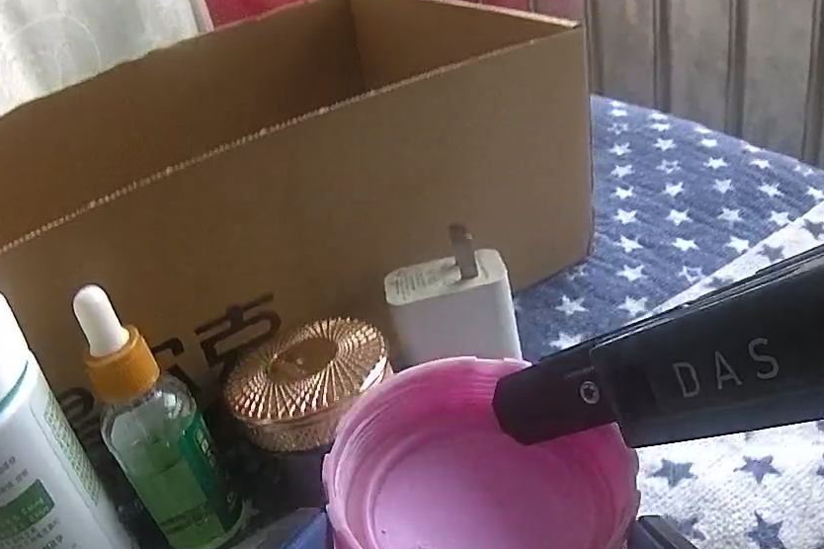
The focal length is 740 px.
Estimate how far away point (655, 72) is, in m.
1.19
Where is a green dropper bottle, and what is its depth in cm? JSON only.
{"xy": [162, 433], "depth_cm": 20.6}
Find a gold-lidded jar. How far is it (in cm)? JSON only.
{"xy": [305, 384], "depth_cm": 22.1}
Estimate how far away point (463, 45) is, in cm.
34.2
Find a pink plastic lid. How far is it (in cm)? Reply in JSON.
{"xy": [478, 503], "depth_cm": 15.1}
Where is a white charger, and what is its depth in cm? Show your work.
Location: (453, 305)
Edges: (387, 306), (510, 288)
Span in pixels = sqrt((510 - 387)^2 + (306 - 288)^2) = 124 px
True span: about 4.1 cm
Depth = focal length * true span / span in pixels = 740 * 4.1 / 124 = 24.5 cm
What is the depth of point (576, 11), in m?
1.24
